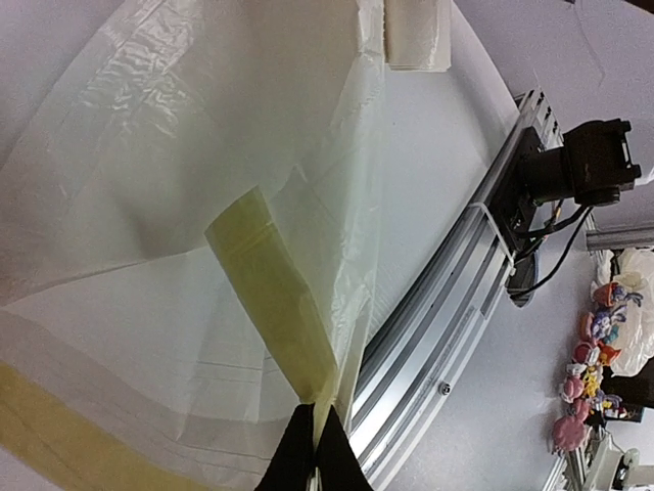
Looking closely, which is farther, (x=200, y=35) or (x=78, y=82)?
(x=200, y=35)

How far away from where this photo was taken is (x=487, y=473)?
12.57 inches

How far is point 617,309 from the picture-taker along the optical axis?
46.4 cm

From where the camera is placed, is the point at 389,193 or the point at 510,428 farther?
the point at 510,428

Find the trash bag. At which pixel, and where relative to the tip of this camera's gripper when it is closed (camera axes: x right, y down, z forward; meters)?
[154,205], offset (-0.095, -0.073, 0.094)

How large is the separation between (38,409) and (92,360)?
0.051 m

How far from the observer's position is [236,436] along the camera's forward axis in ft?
0.607

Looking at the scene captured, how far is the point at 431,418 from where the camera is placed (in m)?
0.265

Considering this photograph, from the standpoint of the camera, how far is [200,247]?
7.84 inches

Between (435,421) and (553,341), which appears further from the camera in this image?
(553,341)

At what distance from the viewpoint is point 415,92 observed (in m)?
0.310

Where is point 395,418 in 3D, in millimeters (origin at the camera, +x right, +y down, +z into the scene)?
(62, 142, 246)

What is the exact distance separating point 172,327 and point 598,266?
0.746 m

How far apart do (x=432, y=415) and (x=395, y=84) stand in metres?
0.301

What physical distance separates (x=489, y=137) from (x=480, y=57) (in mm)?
129

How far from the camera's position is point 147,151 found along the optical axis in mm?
186

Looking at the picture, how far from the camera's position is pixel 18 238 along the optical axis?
0.143 m

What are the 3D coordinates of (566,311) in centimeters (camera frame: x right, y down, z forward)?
(39.6, 11.4, 44.7)
